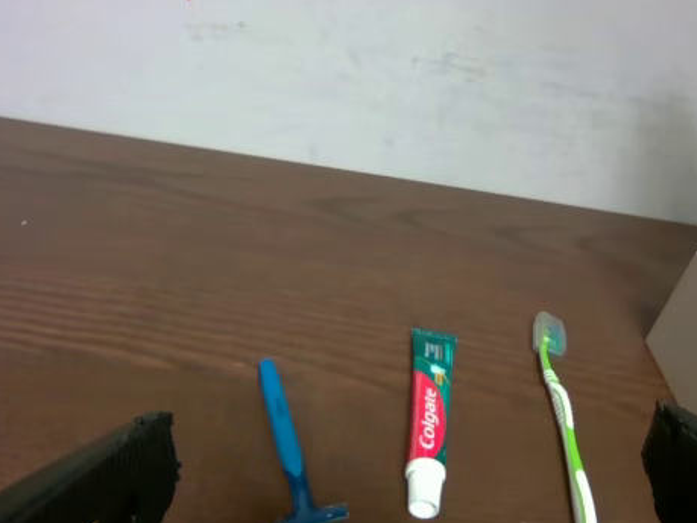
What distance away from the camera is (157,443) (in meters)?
0.092

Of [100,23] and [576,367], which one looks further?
[100,23]

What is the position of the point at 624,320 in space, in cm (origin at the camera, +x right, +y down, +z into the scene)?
(24.9, 5.3, 41.8)

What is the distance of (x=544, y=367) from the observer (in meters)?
0.343

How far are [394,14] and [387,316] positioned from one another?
0.326m

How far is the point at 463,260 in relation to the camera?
47.0 cm

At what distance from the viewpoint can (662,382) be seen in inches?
14.04

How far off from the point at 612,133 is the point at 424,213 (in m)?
0.252

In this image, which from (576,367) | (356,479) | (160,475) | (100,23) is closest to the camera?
(160,475)

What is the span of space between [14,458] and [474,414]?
25.3 centimetres

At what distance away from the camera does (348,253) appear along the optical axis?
0.456 m

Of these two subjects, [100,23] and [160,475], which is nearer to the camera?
[160,475]

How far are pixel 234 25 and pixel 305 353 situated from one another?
374mm

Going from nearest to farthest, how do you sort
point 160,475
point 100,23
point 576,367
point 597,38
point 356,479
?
point 160,475
point 356,479
point 576,367
point 597,38
point 100,23

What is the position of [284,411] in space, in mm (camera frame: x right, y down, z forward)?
(-35, 85, 288)

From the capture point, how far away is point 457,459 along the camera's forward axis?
28.4 centimetres

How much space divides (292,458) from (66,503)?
0.676ft

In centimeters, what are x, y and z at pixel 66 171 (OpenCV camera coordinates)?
(-27.9, -9.0, 52.0)

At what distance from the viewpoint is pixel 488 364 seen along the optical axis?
35.3 cm

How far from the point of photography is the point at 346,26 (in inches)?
20.55

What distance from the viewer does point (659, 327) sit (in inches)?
14.79

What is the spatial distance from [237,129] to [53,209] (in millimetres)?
216

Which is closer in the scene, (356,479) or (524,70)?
(356,479)
